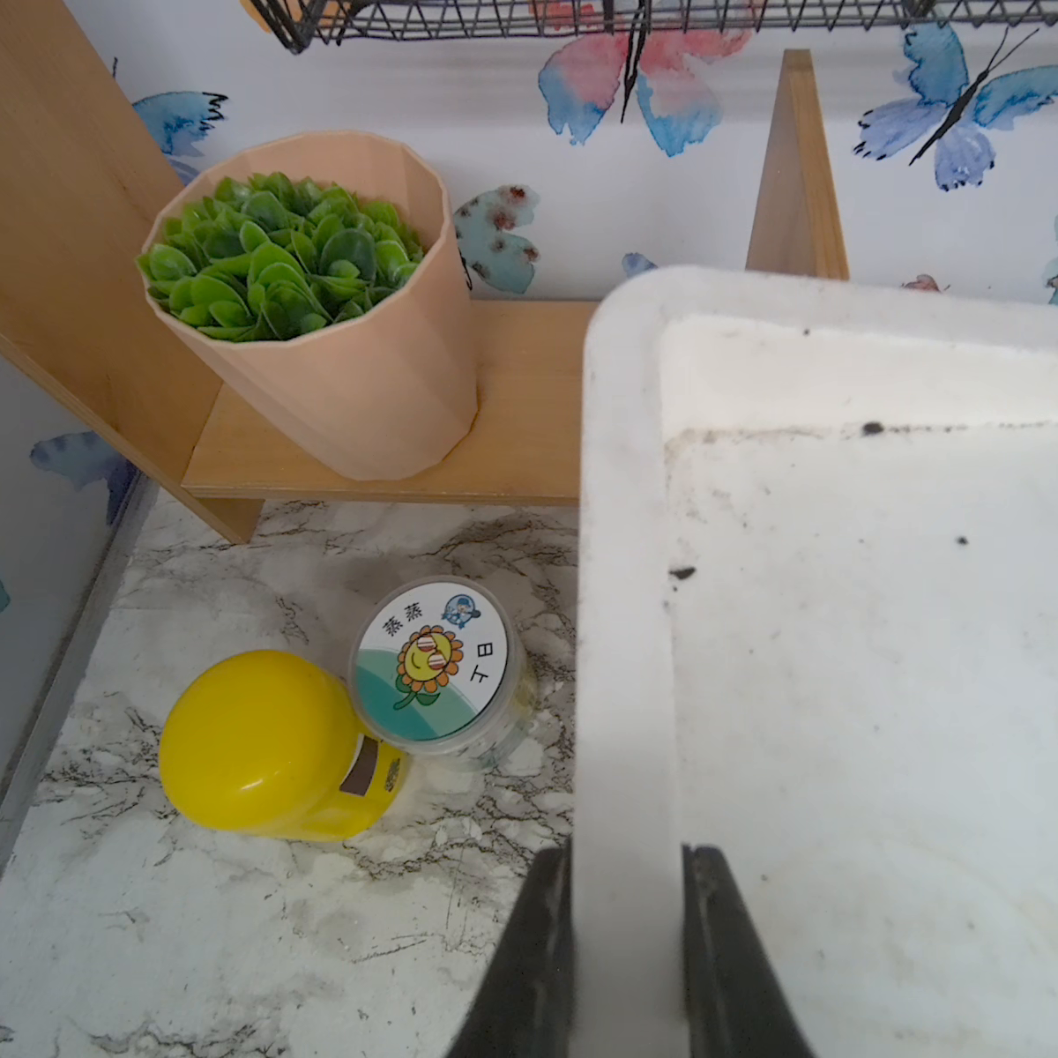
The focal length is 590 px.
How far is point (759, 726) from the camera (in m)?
0.116
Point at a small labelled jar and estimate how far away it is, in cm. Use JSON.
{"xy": [444, 677], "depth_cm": 28.5}
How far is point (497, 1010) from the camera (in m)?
0.061
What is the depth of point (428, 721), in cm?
27.7
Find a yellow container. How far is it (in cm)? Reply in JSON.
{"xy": [273, 765], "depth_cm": 24.6}
